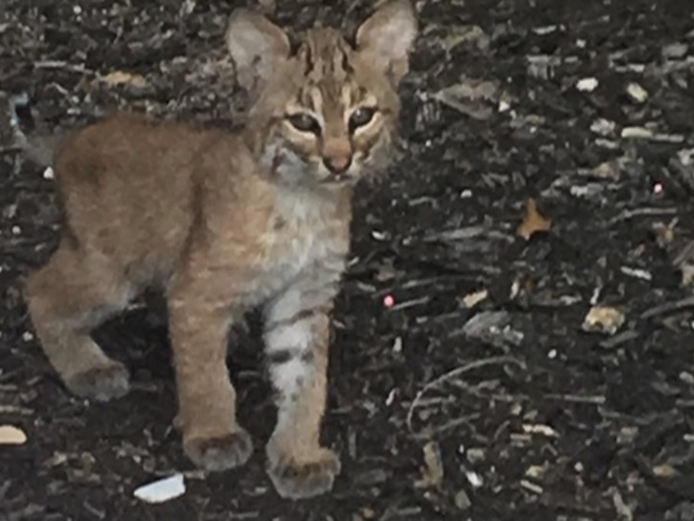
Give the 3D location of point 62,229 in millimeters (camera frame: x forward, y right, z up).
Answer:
(3372, -529, 57)

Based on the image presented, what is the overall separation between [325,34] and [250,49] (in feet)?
0.42

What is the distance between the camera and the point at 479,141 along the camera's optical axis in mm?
4064

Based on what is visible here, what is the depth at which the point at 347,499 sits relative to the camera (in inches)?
123

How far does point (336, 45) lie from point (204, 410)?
0.68 metres

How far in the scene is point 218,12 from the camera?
462 cm

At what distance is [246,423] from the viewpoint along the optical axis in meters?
3.31

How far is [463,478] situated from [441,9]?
5.73ft

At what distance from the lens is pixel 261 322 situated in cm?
351

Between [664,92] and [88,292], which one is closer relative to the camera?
[88,292]

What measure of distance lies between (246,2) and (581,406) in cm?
182

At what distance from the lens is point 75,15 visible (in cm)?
457

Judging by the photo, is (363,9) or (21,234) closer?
(21,234)

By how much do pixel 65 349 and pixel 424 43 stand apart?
4.86ft

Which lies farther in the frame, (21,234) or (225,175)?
(21,234)

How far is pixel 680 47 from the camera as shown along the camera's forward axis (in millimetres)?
4357

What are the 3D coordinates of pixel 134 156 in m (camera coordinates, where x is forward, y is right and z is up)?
(3.23, -0.38, 0.19)

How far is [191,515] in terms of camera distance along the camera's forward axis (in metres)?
3.09

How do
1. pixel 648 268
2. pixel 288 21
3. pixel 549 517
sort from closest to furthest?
pixel 549 517
pixel 648 268
pixel 288 21

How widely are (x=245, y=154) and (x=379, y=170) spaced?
231 millimetres

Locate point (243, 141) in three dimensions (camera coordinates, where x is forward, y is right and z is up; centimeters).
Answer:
(311, -18, 20)

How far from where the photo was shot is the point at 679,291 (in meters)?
3.60

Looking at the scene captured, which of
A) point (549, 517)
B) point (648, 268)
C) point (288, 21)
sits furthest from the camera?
point (288, 21)
